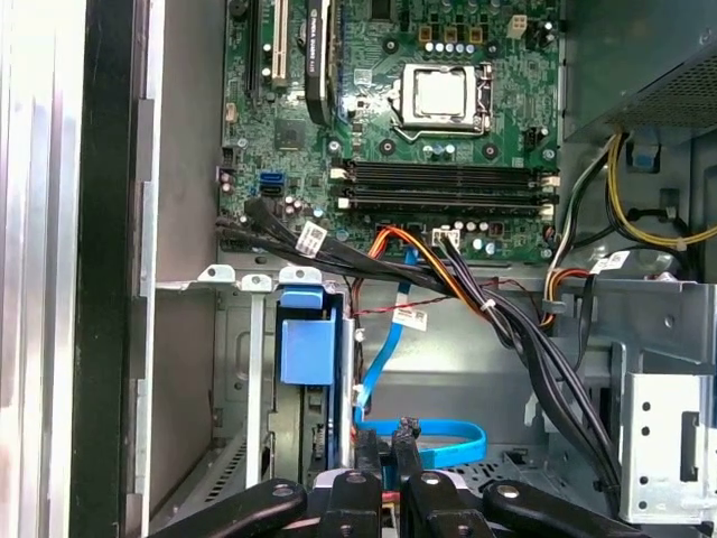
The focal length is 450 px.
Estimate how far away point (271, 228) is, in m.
0.262
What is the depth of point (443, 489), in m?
0.107
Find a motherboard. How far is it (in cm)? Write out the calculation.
Pixel: (376, 114)
Edges: (223, 129), (557, 131)
Span in the image = sqrt((557 - 223)^2 + (131 - 129)^2) = 334 px
Actual span ≈ 24.3 cm
Distance = focal length * actual span / span in the image = 450 * 24.3 / 334 = 32.7 cm
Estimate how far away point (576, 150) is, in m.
0.333
